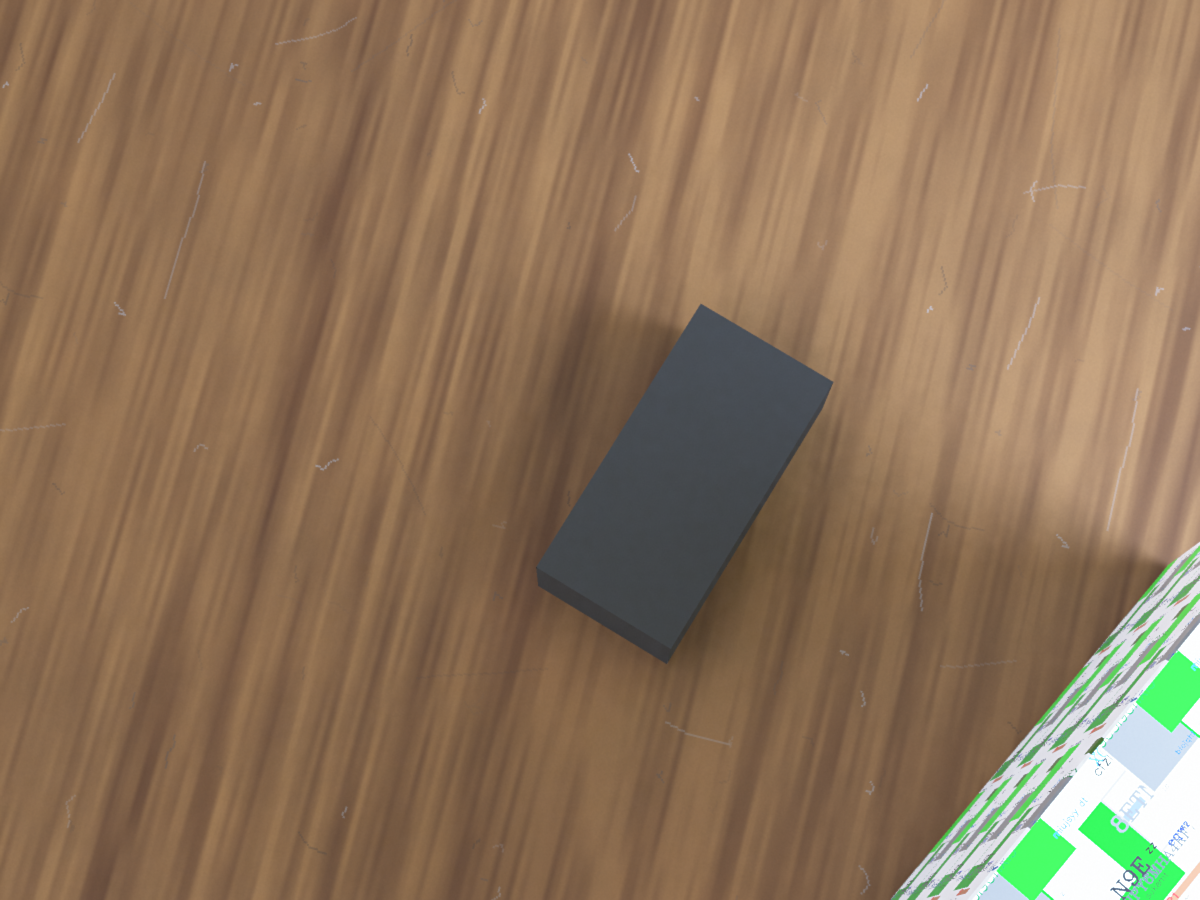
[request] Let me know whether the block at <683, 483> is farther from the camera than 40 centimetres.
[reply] yes
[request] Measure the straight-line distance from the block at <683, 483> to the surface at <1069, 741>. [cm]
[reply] 17.1
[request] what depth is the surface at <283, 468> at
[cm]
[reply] 85.4
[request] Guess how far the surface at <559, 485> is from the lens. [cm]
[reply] 85.3
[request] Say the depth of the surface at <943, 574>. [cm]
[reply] 84.8
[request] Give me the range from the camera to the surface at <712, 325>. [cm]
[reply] 82.5
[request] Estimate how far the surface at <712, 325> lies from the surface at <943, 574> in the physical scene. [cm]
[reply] 11.3
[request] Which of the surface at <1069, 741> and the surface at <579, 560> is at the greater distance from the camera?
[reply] surface at <579, 560>
